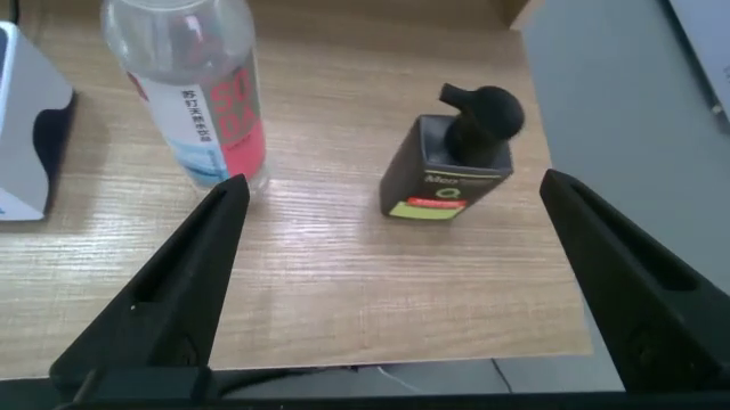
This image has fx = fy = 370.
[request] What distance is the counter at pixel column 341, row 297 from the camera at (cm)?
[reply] 28.4cm
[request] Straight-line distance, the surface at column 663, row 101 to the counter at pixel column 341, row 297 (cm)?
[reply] 185.8cm
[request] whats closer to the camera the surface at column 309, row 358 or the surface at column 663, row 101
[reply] the surface at column 309, row 358
